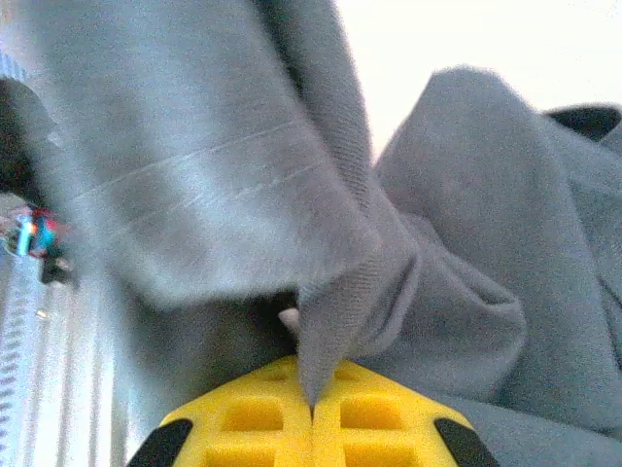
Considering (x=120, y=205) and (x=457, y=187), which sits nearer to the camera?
(x=120, y=205)

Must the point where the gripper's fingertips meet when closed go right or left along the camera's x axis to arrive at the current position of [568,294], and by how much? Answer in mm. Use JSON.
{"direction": "right", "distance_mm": 104}

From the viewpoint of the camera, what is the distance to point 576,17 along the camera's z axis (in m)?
0.311

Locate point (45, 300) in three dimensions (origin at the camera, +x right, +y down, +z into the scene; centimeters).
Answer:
(-25.3, 6.3, 36.6)

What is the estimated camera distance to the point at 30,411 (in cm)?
30.8

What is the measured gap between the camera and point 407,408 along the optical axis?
6.7cm

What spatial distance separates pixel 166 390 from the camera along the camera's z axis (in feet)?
0.260

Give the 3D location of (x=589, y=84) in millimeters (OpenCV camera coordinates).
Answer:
(210, -112, 281)

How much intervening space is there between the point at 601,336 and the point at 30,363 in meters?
0.411

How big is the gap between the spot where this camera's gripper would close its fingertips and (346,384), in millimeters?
19

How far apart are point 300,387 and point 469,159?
0.164 metres

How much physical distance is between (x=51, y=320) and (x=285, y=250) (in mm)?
378

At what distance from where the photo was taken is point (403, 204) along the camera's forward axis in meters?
0.207

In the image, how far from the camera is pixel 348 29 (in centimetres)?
39.7

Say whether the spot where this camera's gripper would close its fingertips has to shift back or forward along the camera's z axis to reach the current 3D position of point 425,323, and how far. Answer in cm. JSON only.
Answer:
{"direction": "forward", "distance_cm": 3.9}

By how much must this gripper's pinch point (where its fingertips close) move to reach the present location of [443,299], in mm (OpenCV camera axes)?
(46, -13, 40)

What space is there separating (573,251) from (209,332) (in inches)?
6.05

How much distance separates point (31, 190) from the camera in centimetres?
35.0

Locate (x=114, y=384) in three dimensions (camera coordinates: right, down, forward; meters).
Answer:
(-0.150, 0.117, 0.296)

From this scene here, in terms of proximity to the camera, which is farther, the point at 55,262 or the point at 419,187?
the point at 55,262

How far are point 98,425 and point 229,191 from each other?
0.993 feet

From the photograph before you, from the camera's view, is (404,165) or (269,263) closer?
(269,263)

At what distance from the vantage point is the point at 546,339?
150mm

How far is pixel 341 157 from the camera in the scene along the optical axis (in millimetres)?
68

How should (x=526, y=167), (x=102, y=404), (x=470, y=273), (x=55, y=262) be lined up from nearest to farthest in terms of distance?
(x=470, y=273), (x=526, y=167), (x=102, y=404), (x=55, y=262)

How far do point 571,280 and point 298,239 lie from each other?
14.5 centimetres

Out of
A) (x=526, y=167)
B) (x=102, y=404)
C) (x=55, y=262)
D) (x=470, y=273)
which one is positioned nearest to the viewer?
(x=470, y=273)
